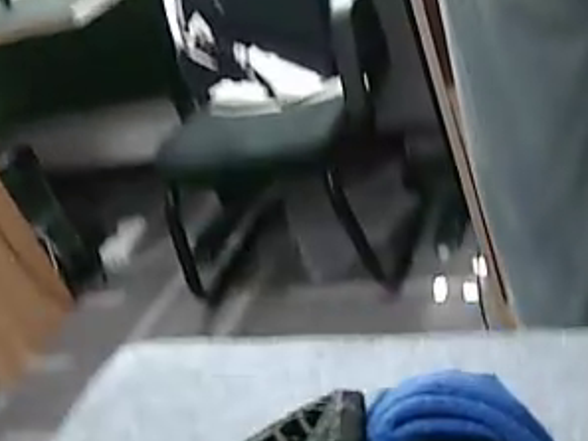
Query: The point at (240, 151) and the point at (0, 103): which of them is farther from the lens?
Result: point at (0, 103)
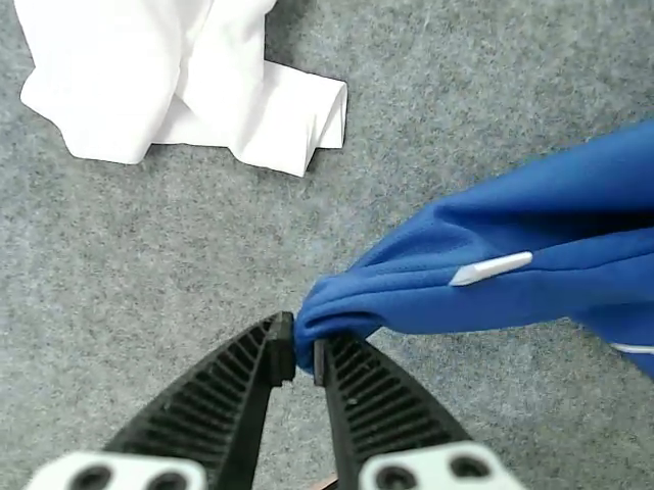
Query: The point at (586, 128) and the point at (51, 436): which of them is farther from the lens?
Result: point at (51, 436)
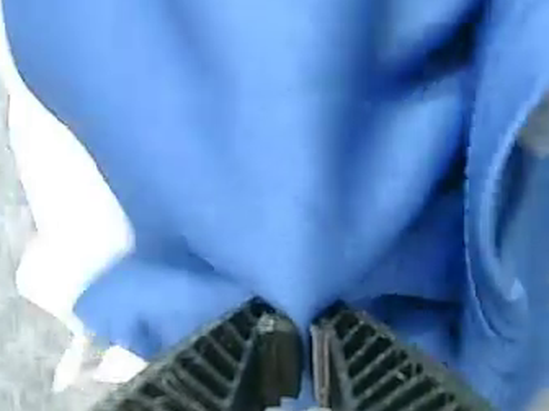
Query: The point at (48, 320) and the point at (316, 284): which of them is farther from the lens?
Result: point at (48, 320)
